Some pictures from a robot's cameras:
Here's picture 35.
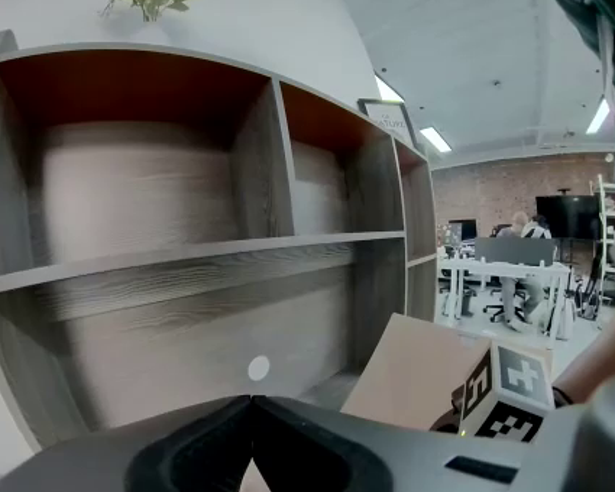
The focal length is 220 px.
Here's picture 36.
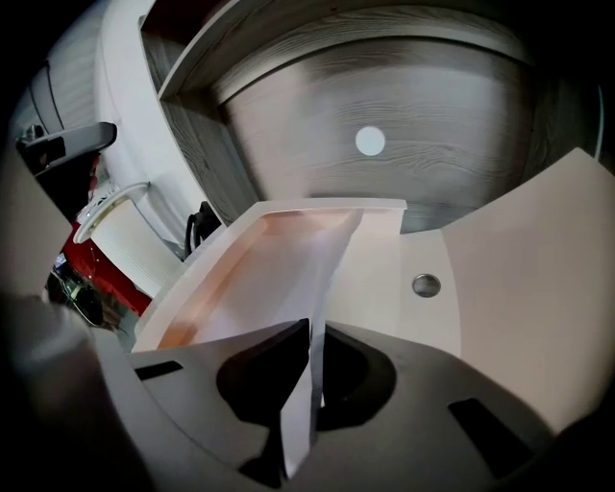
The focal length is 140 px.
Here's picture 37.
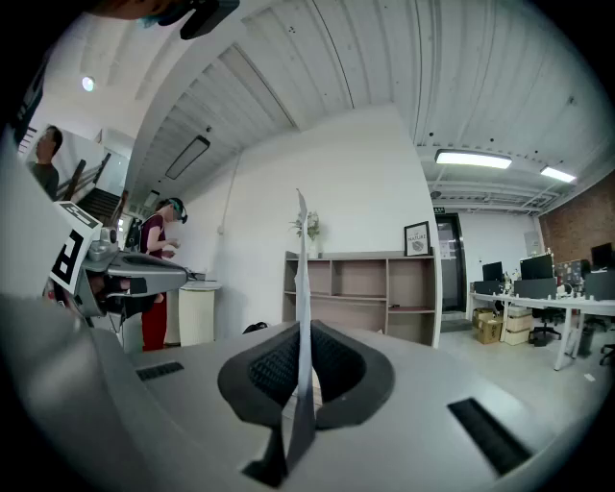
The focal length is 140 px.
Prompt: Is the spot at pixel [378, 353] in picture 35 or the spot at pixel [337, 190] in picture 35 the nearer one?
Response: the spot at pixel [378, 353] in picture 35

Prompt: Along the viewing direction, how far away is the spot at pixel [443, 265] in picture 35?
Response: 251.5 centimetres

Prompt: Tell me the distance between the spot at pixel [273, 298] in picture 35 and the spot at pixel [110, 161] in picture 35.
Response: 34.5 centimetres

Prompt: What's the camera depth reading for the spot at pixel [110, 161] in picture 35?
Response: 22.3 centimetres

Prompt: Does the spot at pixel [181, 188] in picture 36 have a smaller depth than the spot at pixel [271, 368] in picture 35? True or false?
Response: false

